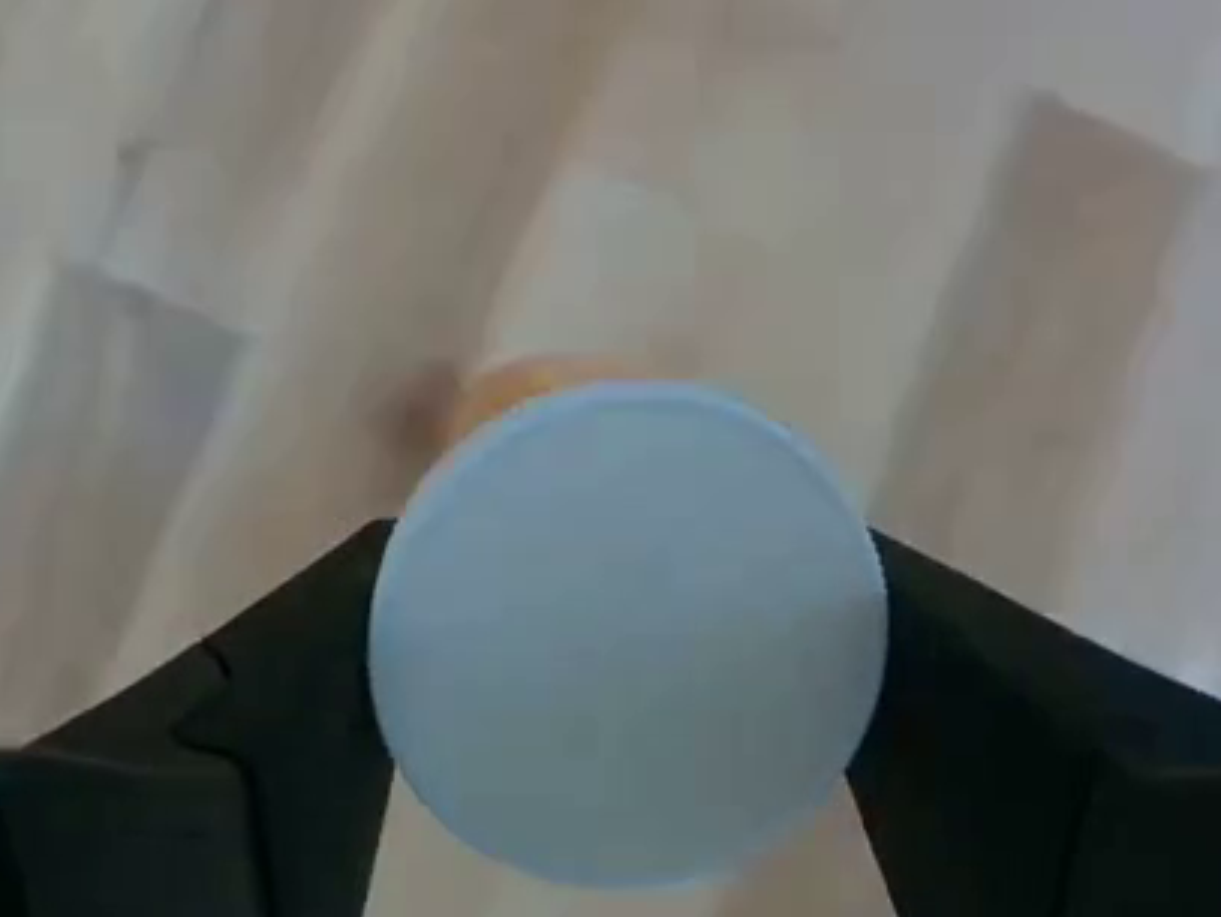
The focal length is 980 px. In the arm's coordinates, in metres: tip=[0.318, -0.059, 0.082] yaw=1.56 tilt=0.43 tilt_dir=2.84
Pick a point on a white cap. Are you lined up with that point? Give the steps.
White cap: at (633, 614)
Where the gripper would land: (602, 564)
Offset right in the picture ≈ -0.004 m
Offset up in the picture ≈ -0.001 m
Picture right, in the arm's axes = (cos(yaw), sin(yaw)) = (cos(1.56), sin(1.56)) = (0.011, 1.000)
Picture up, in the arm's axes = (-sin(yaw), cos(yaw)) = (-1.000, 0.011)
Move = offset right × picture right + offset up × picture up = -0.004 × (0.011, 1.000) + (-0.001) × (-1.000, 0.011) = (0.001, -0.004) m
Target = tip + move = (0.318, -0.059) + (0.001, -0.004) = (0.319, -0.063) m
Length of the move = √(0.001² + (-0.004)²) = 0.004 m
Lined up (within 0.02 m)? 0.004 < 0.02, so yes
